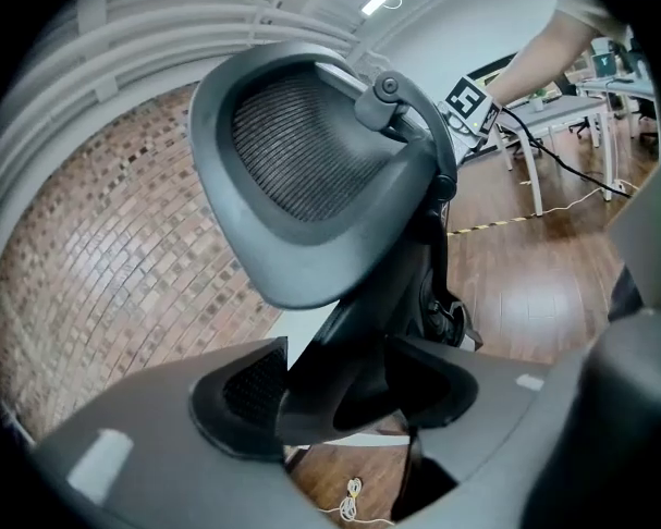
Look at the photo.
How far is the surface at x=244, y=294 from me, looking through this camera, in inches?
About 31.3 in.
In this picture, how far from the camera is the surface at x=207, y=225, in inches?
The depth is 28.1 in.
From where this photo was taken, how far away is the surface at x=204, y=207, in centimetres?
The surface at x=204, y=207 sits about 70.6 cm away.
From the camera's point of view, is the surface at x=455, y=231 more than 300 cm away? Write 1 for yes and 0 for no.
0
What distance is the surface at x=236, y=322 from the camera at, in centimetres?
Depth: 75.9 cm.
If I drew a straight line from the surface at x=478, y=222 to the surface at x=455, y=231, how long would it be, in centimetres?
That's roughly 26.0 cm.
